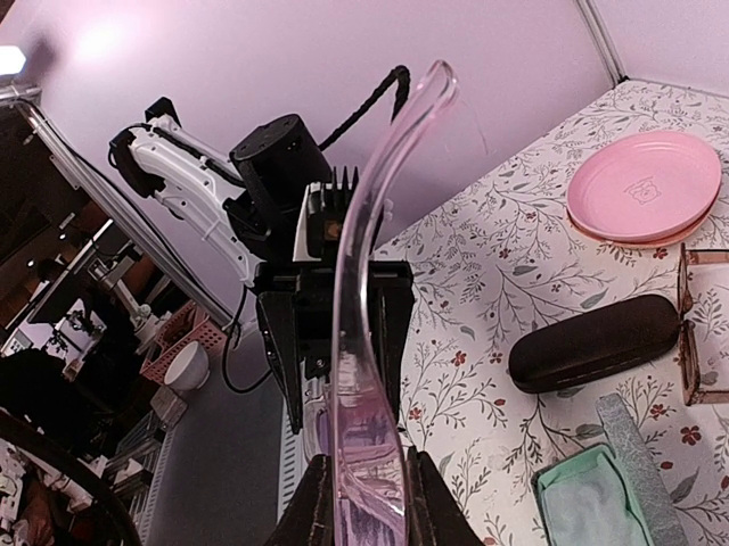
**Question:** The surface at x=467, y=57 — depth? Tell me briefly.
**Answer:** Somewhere near 639 mm.

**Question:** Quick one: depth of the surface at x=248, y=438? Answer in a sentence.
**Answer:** That's 538 mm.

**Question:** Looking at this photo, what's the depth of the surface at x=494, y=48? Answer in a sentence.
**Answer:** The camera is 632 mm from the surface at x=494, y=48.

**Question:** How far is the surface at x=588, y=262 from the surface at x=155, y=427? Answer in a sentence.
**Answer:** That's roughly 866 mm.

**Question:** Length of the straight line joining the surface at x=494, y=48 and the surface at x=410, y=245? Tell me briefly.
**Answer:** approx 419 mm

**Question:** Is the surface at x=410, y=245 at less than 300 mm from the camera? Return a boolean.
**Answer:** false

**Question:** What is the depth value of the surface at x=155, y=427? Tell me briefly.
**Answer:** Roughly 725 mm from the viewpoint.

